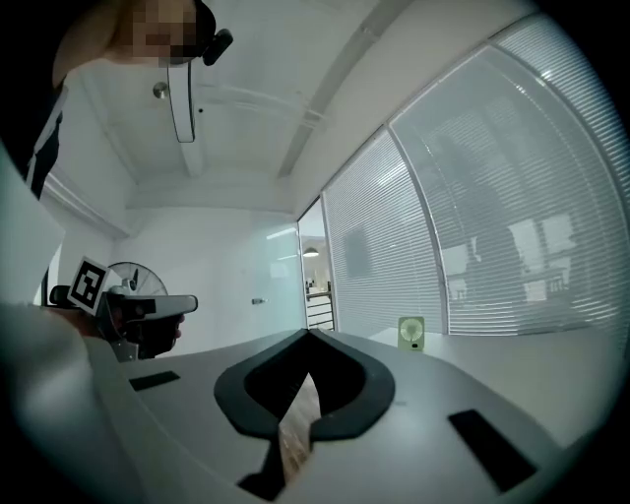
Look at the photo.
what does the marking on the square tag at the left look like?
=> it's a blocky black and white pattern, like a printed tracking marker.
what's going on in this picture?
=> it's a fisheye view from a gripper in a white office room, with a person leaning in at the upper left, a small green fan on the right and glass walls with blinds.
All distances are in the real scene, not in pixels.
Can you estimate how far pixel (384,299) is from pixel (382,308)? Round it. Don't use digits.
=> three inches
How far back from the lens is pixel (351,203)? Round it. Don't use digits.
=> forty-eight inches
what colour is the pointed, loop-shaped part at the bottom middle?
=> black
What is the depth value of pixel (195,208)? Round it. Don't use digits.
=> sixty-six inches
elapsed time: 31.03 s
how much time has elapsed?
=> 31.03 s
